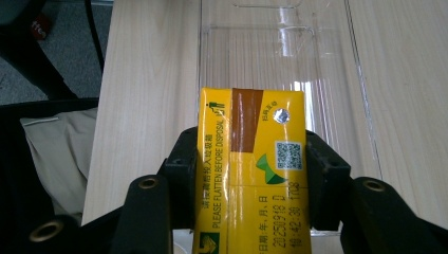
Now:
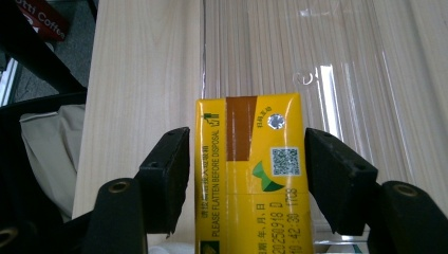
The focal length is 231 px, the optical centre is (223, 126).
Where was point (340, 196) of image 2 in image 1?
on the gripper
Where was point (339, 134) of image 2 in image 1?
hidden
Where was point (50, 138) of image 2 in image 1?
[54, 140]
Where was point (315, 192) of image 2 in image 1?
on the gripper
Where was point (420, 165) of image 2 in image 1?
hidden
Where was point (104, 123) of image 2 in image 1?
[114, 132]
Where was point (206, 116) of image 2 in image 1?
moved
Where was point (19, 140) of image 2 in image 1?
[25, 141]
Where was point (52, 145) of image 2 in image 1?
[56, 146]
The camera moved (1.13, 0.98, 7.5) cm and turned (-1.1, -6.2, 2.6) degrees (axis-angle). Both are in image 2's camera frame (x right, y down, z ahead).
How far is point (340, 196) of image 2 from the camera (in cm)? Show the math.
Match in image 1: it moves with the camera, so can't triangulate
Estimated depth ≈ 6.9 cm
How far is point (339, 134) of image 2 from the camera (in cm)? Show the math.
Match in image 1: hidden, so can't triangulate
Estimated depth ≈ 19.4 cm
